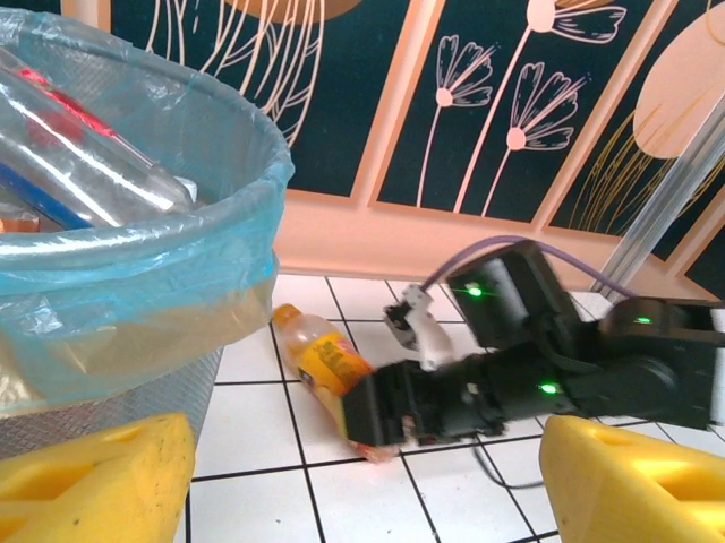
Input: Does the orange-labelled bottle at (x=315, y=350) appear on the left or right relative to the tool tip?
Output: left
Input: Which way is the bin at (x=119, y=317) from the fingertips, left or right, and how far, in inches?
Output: left by 3.2
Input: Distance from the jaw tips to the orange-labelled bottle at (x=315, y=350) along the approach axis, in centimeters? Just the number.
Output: 29.4
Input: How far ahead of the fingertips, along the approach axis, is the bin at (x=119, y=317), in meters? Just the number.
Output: 0.054
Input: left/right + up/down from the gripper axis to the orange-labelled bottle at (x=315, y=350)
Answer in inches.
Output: left by 1.9, down by 7.5
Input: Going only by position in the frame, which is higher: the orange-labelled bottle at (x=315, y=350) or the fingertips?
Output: the orange-labelled bottle at (x=315, y=350)
